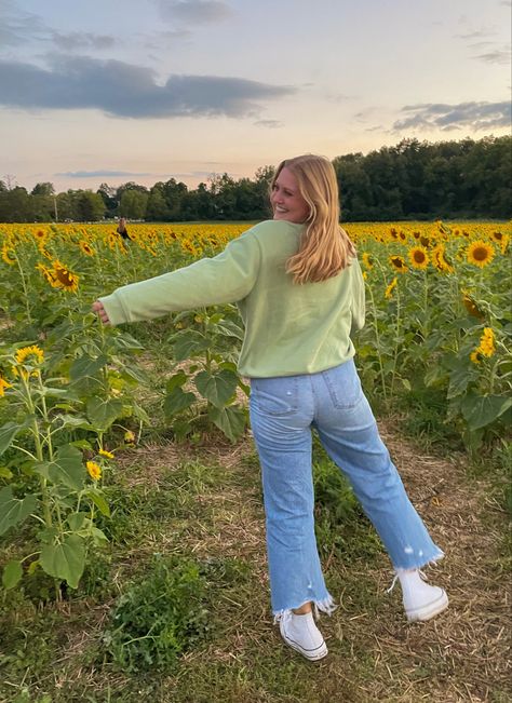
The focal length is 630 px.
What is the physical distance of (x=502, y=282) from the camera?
5840mm

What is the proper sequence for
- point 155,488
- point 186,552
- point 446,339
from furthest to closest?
point 446,339
point 155,488
point 186,552

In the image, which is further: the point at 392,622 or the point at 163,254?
the point at 163,254

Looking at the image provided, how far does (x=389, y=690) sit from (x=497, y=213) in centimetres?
3953

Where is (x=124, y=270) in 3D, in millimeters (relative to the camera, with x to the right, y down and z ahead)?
(-1614, -996, 7785)

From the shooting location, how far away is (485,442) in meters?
3.68

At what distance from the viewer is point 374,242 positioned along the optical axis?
12367mm

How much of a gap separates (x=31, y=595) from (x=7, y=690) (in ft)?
1.37

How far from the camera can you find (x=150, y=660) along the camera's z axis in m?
2.10

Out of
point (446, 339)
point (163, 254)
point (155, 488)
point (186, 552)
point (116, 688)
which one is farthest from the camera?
point (163, 254)

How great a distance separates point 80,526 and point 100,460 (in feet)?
3.41

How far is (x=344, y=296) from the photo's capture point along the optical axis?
204cm

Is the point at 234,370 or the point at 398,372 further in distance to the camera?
the point at 398,372

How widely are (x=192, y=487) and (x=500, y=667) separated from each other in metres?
1.66

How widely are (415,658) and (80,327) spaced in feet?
7.35

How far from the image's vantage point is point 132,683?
207 centimetres

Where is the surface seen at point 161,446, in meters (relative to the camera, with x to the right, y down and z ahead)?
(-0.57, 0.58, 3.83)

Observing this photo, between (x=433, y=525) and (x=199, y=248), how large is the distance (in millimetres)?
6961

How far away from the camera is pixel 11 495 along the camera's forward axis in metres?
2.26

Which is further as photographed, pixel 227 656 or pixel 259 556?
pixel 259 556

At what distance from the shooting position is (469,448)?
3.62m

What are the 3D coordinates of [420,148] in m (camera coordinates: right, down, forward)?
(11.75, -14.49, 45.16)

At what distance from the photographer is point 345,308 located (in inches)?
81.4
